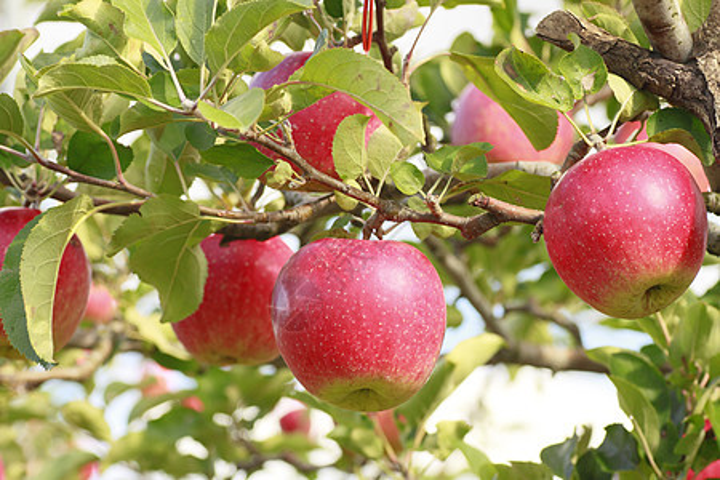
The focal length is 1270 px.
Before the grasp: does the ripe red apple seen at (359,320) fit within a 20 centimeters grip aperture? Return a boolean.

True

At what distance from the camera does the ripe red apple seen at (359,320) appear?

That's 63.5 centimeters.

